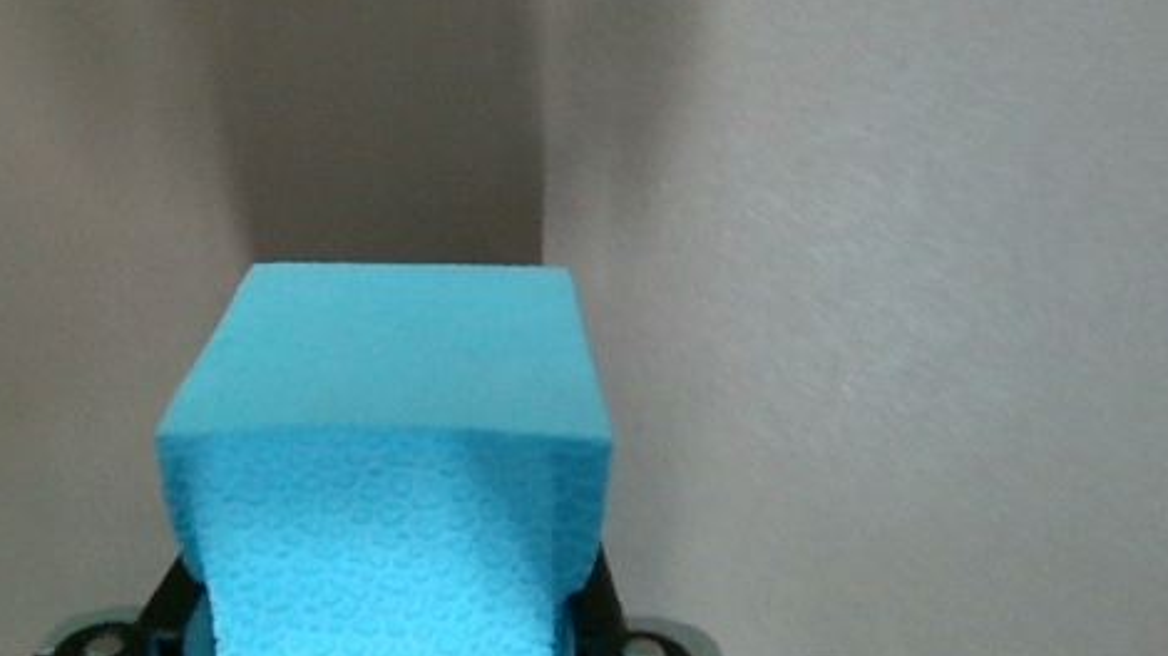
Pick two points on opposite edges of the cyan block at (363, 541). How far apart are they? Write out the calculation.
Actual span ≈ 5.6 cm
Endpoints: (182, 541), (597, 541)
Span in the image = 597 - 182 = 415 px
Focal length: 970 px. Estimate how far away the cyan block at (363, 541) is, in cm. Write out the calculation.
Depth = focal length * actual span / span in the image = 970 * 5.6 / 415 = 13.1 cm
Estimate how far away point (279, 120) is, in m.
0.204
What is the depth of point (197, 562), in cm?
13.0
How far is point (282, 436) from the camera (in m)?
0.122
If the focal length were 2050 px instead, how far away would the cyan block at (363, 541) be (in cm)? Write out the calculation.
Depth = focal length * actual span / span in the image = 2050 * 5.6 / 415 = 27.7 cm
